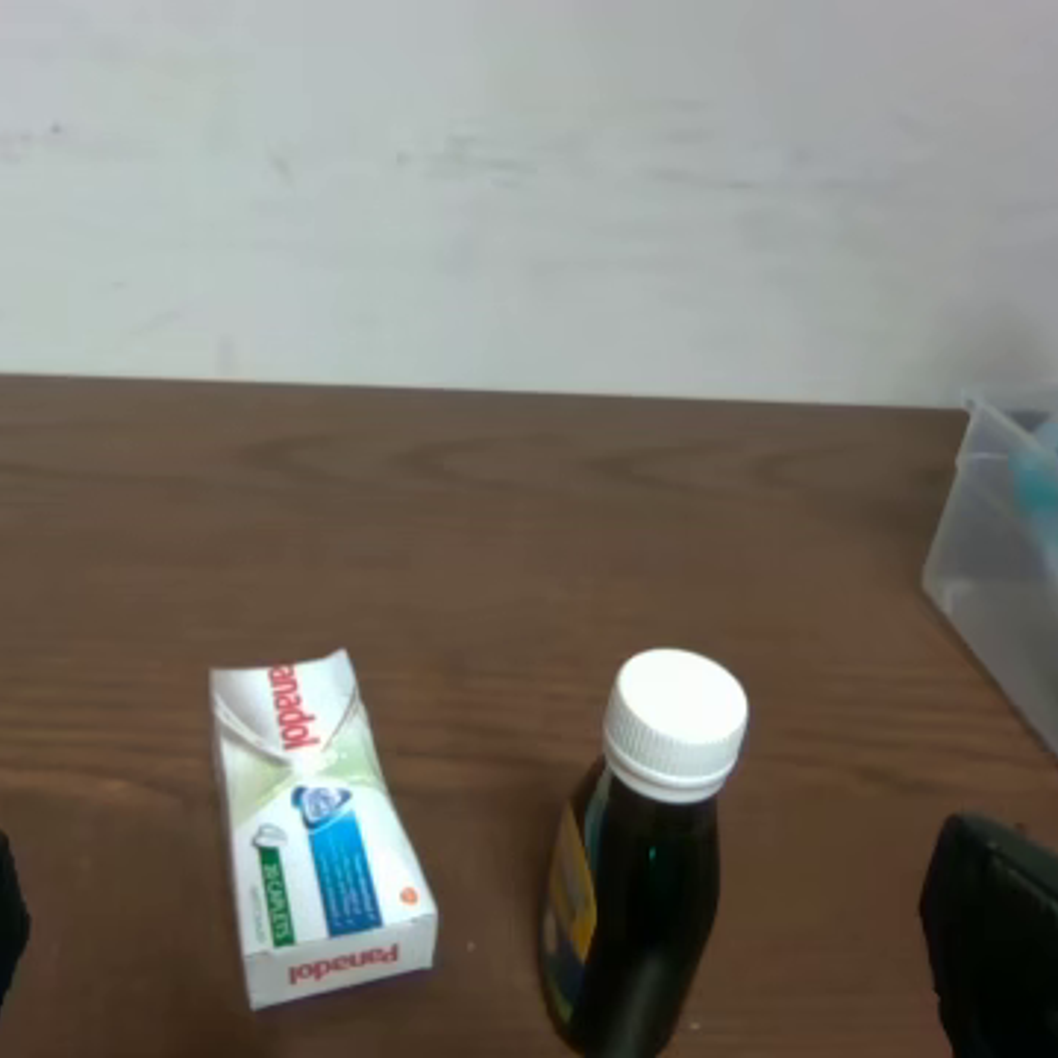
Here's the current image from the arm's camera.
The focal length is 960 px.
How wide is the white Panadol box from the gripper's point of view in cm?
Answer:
~4.7 cm
